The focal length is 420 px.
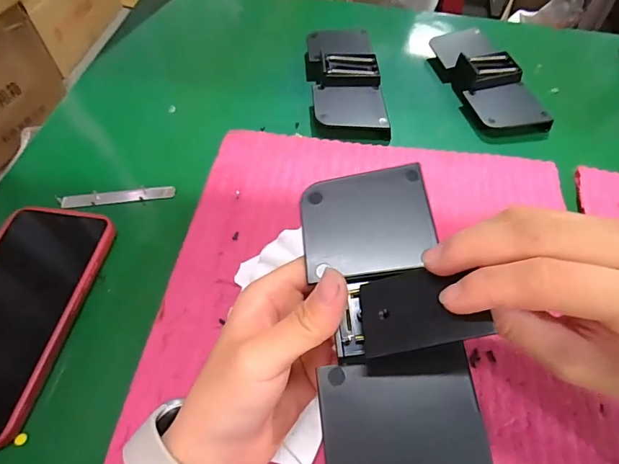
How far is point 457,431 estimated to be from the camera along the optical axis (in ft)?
0.600

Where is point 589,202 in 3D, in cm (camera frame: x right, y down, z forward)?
(24.9, -2.6, 35.7)

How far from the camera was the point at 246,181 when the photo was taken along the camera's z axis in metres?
0.375

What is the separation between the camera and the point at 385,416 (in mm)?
190

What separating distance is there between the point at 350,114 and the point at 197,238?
0.188m

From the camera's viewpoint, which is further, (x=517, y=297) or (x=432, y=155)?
(x=432, y=155)

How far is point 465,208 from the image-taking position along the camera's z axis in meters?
0.360

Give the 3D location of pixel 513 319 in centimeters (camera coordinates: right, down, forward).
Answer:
(8.5, 3.7, 17.1)

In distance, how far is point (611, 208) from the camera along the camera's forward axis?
1.171 ft

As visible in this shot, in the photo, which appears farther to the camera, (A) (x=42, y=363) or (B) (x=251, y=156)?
(B) (x=251, y=156)

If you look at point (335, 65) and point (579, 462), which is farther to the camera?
point (335, 65)

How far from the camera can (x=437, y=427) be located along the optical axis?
185 mm

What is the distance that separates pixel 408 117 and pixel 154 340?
315 mm

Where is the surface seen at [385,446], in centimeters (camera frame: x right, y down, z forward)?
(3.4, 9.5, 18.5)

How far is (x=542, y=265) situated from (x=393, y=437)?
101mm

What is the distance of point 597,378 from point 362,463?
105 millimetres

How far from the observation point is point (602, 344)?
0.159m

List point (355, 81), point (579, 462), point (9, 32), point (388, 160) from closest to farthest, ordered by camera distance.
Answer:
point (579, 462) < point (388, 160) < point (355, 81) < point (9, 32)

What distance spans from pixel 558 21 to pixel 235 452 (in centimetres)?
175.0

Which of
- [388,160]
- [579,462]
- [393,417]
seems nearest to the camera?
[393,417]

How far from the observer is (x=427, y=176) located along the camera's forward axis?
37.3cm

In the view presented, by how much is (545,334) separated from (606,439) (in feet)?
0.509

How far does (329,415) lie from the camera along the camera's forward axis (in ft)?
0.626
